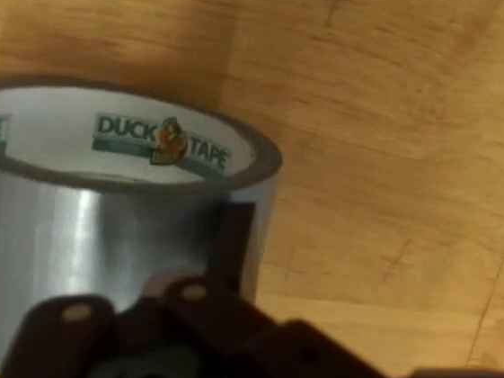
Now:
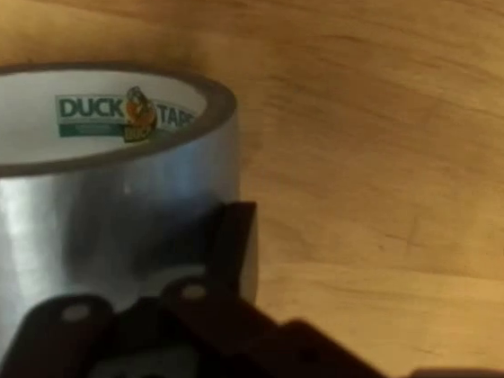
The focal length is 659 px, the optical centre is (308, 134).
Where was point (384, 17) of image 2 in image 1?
[255, 56]
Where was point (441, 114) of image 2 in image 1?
[316, 147]
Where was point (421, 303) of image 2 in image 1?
hidden
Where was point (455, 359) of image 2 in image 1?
out of view
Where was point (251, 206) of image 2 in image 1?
on the gripper
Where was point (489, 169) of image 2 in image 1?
[366, 199]
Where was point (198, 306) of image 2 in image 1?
on the gripper
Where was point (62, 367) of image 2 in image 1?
on the gripper
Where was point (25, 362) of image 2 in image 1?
on the gripper
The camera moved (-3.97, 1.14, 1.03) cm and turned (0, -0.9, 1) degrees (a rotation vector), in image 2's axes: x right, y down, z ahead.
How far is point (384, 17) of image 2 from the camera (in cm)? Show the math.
Same point in image 1: (255, 56)
Lens distortion: small
Without the rotation = (255, 56) rotated by (0, 0.9, -1) degrees = (264, 57)
Shift in x = 264 - 384 = -120 px
Pixels from centre = 264 - 308 = -44 px
Depth = (focal length · move right - pixels from centre · move ahead) / shift = (659 · (-3.97) - (-44) · 1.03) / (-120) = (-2616.23 - (-45.32)) / (-120) = -2570.91 / (-120) = 21.4 cm
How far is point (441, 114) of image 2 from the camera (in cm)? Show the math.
Same point in image 1: (316, 147)
Lens distortion: small
Without the rotation = (316, 147) rotated by (0, 0.9, -1) degrees = (327, 147)
Shift in x = 327 - 441 = -114 px
Pixels from centre = 327 - 308 = 19 px
Depth = (focal length · move right - pixels from centre · move ahead) / shift = (659 · (-3.97) - 19 · 1.03) / (-114) = (-2616.23 - 19.57) / (-114) = -2635.8 / (-114) = 23.1 cm
